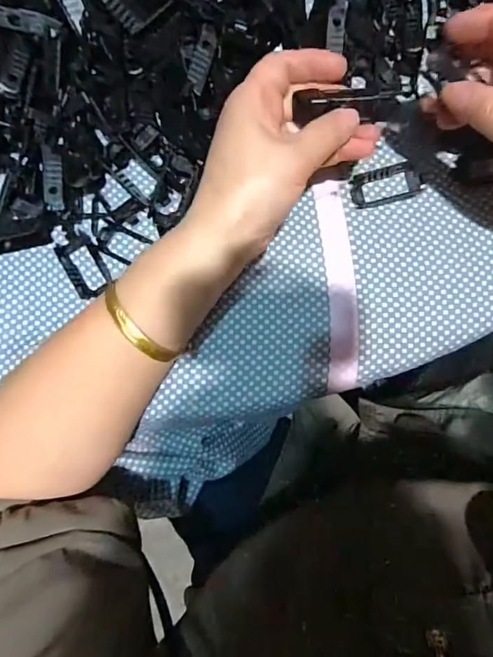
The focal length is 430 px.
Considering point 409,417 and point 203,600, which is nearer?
point 203,600

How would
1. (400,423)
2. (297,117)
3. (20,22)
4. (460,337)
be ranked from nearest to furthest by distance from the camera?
(297,117)
(460,337)
(20,22)
(400,423)

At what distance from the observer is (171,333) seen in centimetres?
23.9

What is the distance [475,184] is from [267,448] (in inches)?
12.46

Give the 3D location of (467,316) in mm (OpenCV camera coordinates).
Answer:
(146, -9, 262)

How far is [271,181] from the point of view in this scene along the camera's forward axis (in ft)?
0.673

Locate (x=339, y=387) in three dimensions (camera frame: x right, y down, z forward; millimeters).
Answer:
(64, 38, 279)

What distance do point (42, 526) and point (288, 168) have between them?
0.219 m

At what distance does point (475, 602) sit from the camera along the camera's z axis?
229 millimetres

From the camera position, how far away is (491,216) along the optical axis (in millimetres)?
267

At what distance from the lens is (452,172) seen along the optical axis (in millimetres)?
271

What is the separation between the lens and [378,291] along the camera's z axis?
0.900 ft

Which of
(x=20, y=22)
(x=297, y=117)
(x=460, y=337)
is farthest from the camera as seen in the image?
(x=20, y=22)

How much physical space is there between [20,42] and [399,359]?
327 mm

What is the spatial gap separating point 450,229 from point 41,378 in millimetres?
265

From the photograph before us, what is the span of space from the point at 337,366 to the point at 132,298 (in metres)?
0.132

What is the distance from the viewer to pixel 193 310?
0.242m

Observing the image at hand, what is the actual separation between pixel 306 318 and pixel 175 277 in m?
0.100

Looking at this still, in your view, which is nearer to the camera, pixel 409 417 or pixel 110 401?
pixel 110 401

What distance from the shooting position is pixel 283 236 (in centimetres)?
28.9

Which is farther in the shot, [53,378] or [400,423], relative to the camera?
[400,423]

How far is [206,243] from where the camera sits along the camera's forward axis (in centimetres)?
21.2

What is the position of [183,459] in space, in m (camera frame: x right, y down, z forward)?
(-0.044, 0.098, 0.345)
